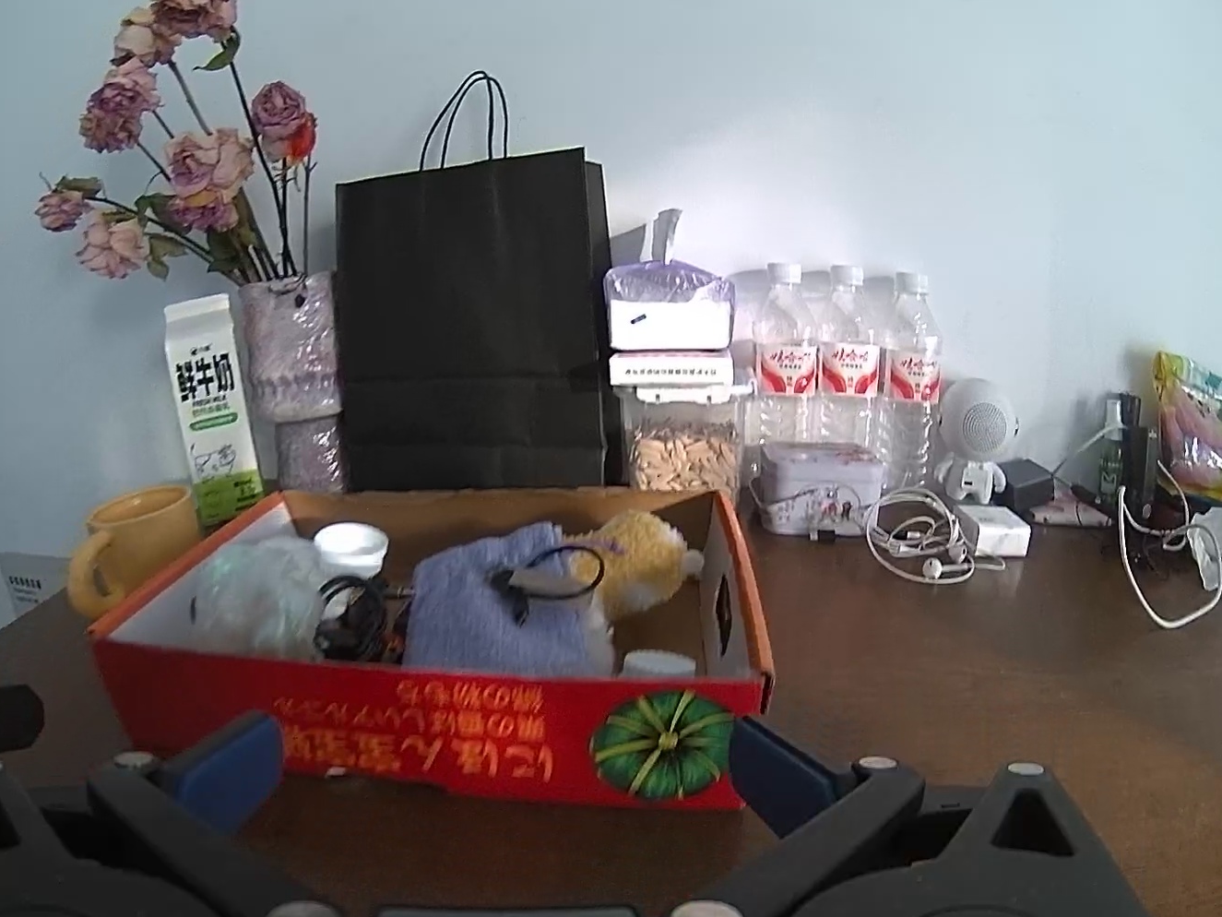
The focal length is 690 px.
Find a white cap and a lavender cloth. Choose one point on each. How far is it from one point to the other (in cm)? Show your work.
White cap: pixel (349, 549), depth ≈ 37.5 cm
Lavender cloth: pixel (496, 619), depth ≈ 33.9 cm
Difference in the image plane ≈ 9.0 cm
Depth difference = 37.5 − 33.9 = 3.6 cm
Total distance = √(difference in the image plane² + depth difference²) = √(9.0² + 3.6²) = 9.7 cm
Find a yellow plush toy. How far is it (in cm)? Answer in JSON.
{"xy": [646, 564], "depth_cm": 37.8}
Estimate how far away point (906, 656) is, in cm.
36.6
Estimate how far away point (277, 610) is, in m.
0.285
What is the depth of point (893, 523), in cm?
53.3
